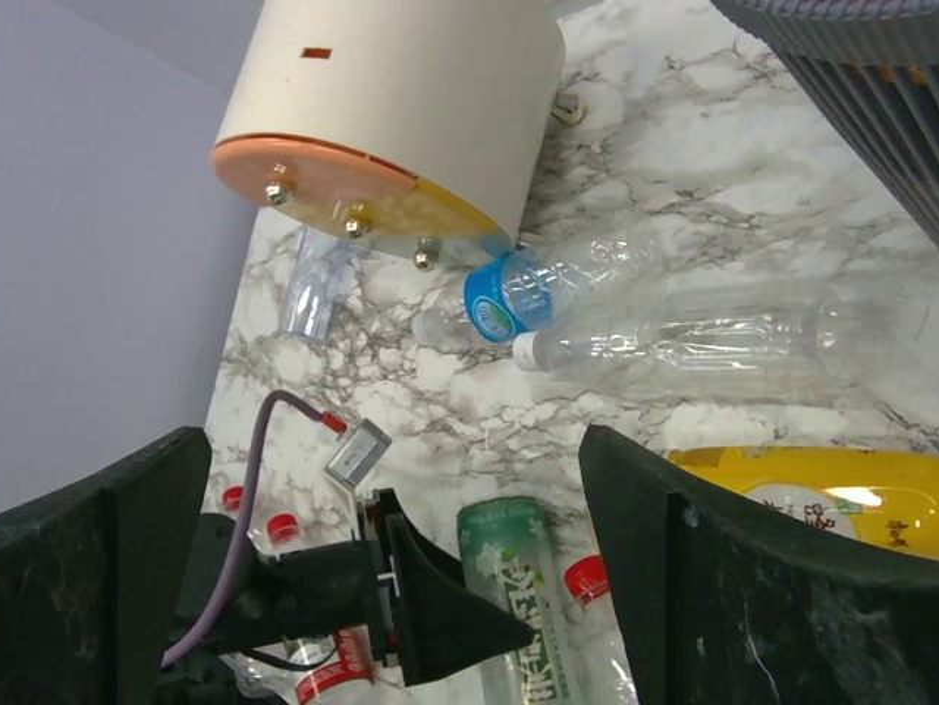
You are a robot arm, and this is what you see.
From the tips of the fingers, how far forward along the approach axis is the bottle near (499, 301)? (in inches)
10.2 inches.
how far ahead along the gripper direction is the white cap near (525, 344)
(in inches)
9.0 inches.
Does the bottle near (499, 301) lie on the left-hand or right-hand side of the gripper?
Right.
